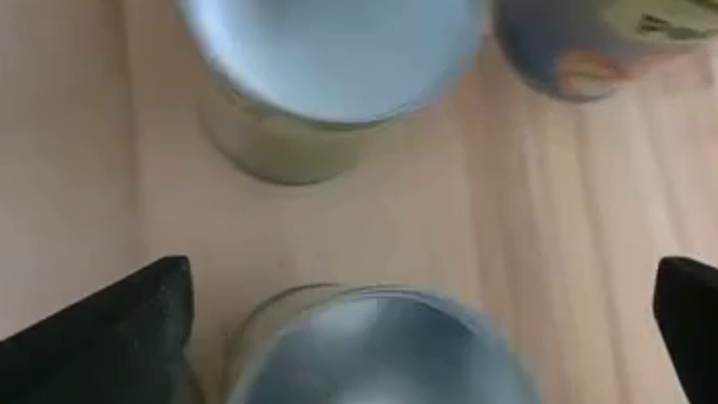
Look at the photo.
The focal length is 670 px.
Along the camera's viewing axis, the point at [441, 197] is twenty-five centimetres out.
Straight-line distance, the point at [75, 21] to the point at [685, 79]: twenty-four centimetres.
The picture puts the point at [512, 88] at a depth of twenty-six centimetres.
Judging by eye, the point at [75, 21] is twenty-three centimetres from the camera.
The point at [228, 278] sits twenty-three centimetres from the camera.
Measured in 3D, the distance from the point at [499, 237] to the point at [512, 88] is six centimetres.
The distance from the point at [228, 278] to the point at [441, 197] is eight centimetres.
